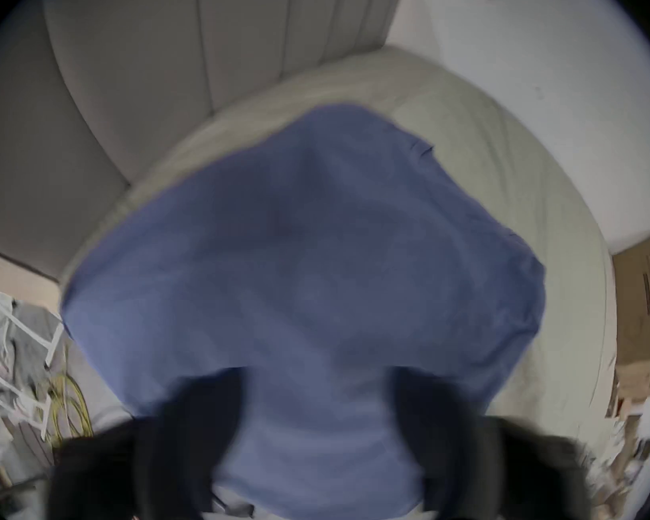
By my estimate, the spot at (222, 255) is 8 in from the camera.
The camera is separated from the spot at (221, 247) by 8 in.
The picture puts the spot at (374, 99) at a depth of 13 in.
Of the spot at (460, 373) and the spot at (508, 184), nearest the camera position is the spot at (460, 373).
